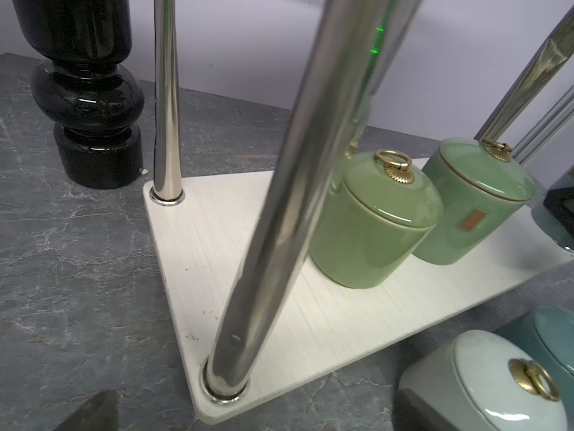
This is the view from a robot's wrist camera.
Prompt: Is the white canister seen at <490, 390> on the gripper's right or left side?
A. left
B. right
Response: B

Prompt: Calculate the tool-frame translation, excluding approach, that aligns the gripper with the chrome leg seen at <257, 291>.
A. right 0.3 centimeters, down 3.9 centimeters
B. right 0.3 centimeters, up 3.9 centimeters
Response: B

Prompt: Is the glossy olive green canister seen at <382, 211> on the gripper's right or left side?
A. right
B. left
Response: A

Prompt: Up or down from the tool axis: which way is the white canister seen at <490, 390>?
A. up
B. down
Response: B

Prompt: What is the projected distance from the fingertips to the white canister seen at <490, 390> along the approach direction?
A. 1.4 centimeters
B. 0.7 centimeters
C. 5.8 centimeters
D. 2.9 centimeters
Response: C

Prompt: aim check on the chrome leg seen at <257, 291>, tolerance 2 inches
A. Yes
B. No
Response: A

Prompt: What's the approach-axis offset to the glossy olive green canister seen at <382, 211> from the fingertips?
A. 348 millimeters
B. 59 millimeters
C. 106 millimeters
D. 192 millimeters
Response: C

